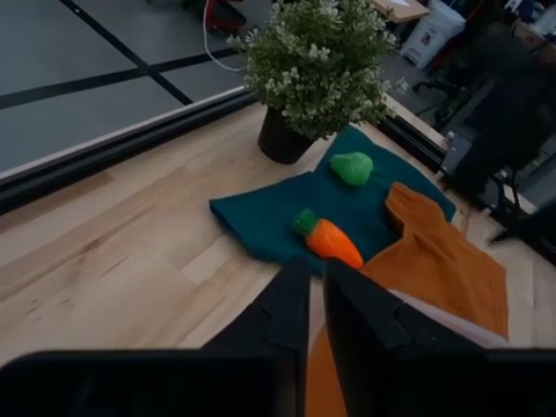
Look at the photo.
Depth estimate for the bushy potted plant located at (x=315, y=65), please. around 391 millimetres
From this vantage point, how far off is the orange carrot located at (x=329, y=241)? around 406 millimetres
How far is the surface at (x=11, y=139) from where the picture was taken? around 1459 millimetres
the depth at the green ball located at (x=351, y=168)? around 523 millimetres
